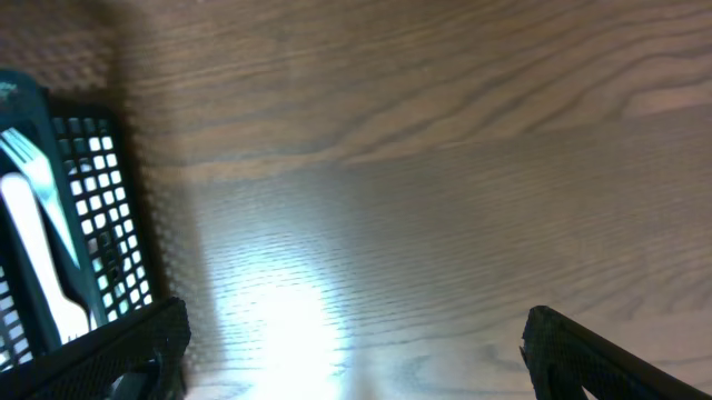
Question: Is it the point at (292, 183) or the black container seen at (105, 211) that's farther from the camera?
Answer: The point at (292, 183) is farther.

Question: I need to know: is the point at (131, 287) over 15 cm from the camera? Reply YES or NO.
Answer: YES

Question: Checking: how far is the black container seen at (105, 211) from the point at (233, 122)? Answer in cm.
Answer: The distance is about 10.5 cm.

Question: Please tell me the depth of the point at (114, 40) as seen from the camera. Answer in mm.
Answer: It's roughly 261 mm from the lens.

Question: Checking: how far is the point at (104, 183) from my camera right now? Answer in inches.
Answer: Approximately 9.4 in.

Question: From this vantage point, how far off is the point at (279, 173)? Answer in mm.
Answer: Looks like 284 mm.

